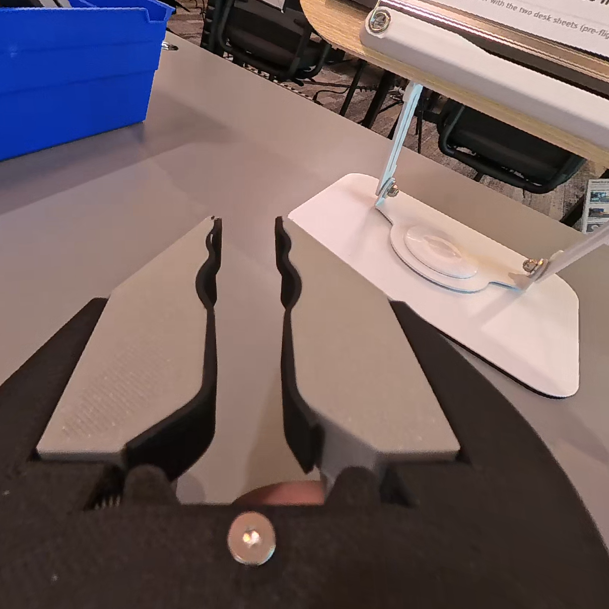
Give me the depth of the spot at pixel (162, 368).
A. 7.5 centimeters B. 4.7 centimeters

A

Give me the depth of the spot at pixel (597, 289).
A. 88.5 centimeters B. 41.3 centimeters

B

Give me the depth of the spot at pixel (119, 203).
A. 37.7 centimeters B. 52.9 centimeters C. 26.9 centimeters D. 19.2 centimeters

C

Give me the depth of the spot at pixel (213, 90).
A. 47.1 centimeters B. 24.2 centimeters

A

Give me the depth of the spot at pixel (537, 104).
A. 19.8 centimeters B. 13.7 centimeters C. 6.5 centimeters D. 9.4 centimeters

A

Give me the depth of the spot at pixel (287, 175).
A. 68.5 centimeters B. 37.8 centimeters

B

